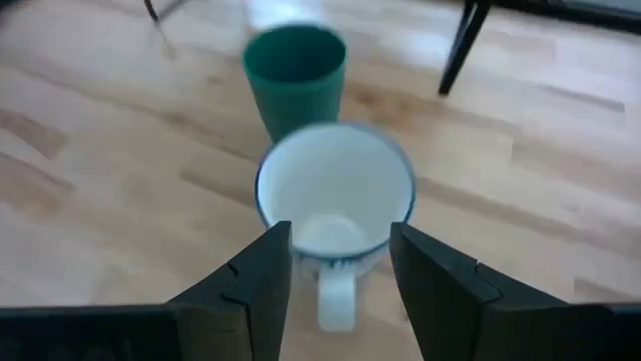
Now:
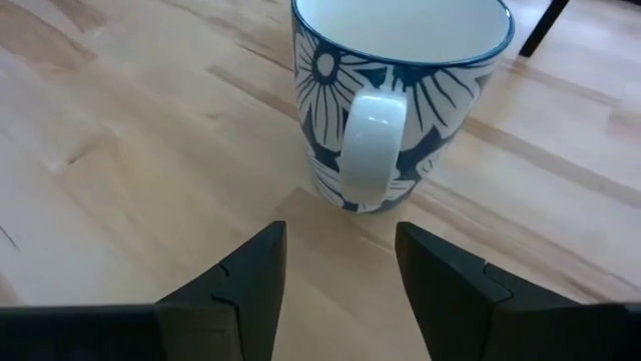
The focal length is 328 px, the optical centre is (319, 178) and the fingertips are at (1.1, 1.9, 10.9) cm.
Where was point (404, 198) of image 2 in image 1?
[367, 273]
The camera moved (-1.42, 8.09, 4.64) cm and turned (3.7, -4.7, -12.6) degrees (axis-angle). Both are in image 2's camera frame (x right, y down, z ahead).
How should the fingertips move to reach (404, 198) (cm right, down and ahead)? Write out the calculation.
Match in image 1: (367, 273)
Lens distortion: small
Without the rotation = (367, 273) rotated by (-3.7, 4.7, 12.6) degrees = (371, 309)
Parallax in y = 309 - 198 = 111 px
Pixels from centre = 309 - 178 = 131 px
Depth = (focal length * move down - pixels from centre * move ahead) / parallax = (328 * 8.09 - 131 * 4.64) / 111 = (2653.52 - 607.84) / 111 = 2045.68 / 111 = 18.4 cm
Right of the camera = (x - centre x) * depth / focal length = (404 - 319) * 18.4 / 328 = 4.8 cm
Down from the camera = (y - centre y) * depth / focal length = (198 - 178) * 18.4 / 328 = 1.1 cm
From the fingertips = (right, down, depth) - fingertips = (4.8, 1.1, 18.4) - (1.1, 1.9, 10.9) = (3.7, -0.8, 7.5) cm
Between the fingers? no
